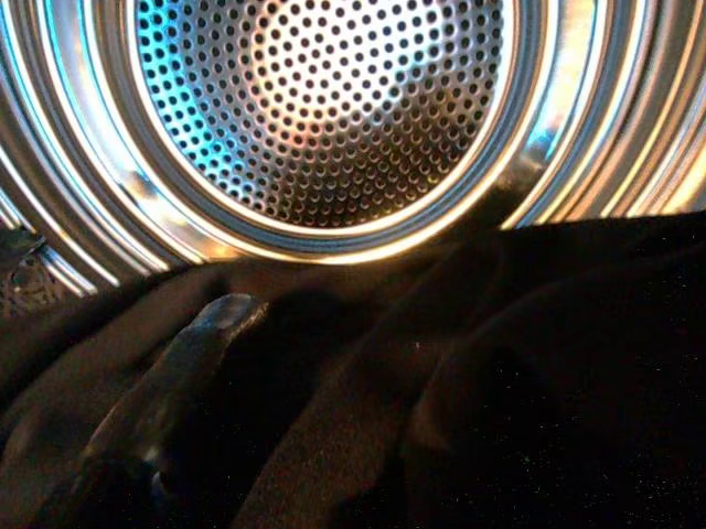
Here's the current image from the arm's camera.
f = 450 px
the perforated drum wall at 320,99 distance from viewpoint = 40.5cm.
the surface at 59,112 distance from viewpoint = 38.7cm.
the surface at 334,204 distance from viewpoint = 43.5cm.
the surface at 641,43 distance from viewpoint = 31.6cm.
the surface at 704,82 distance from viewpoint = 30.1cm.
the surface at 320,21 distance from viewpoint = 38.5cm.
